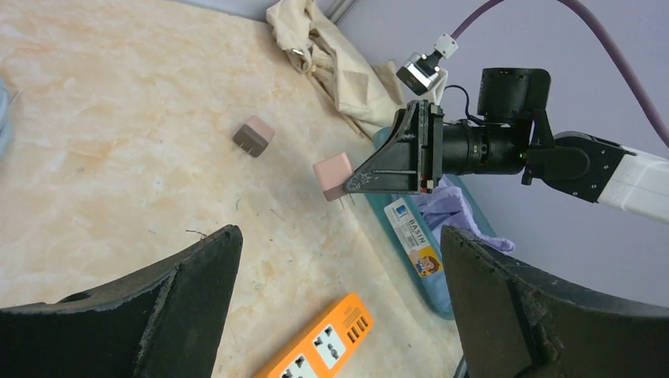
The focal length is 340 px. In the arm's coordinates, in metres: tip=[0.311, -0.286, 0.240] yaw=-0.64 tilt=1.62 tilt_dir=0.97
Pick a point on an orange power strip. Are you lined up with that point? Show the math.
Orange power strip: pixel (316, 353)
Going straight down, the gripper lands at: (170, 360)
Error right in the picture ≈ 0.129 m
Error up in the picture ≈ 0.025 m
Picture right, in the arm's axes = (cos(yaw), sin(yaw)) = (cos(-0.64), sin(-0.64)) = (0.802, -0.597)
Picture up, in the arm's axes = (-sin(yaw), cos(yaw)) = (0.597, 0.802)
Move = error right · picture right + error up · picture up = 0.129 · (0.802, -0.597) + 0.025 · (0.597, 0.802) = (0.118, -0.057) m
New position = tip + move = (0.311, -0.286) + (0.118, -0.057) = (0.429, -0.343) m
Length of the move = √(0.118² + (-0.057)²) = 0.131 m
Lined up (within 0.02 m)? 0.131 ≥ 0.02, so no
